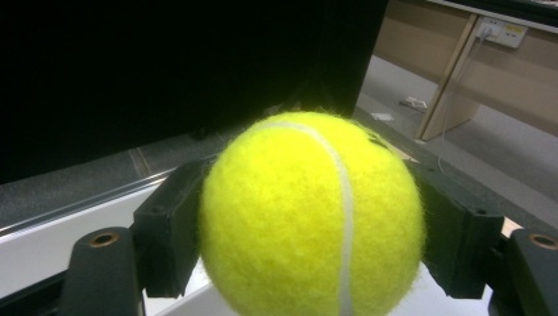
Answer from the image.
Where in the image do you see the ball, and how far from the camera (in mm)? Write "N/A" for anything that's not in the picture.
309,217, 67 millimeters

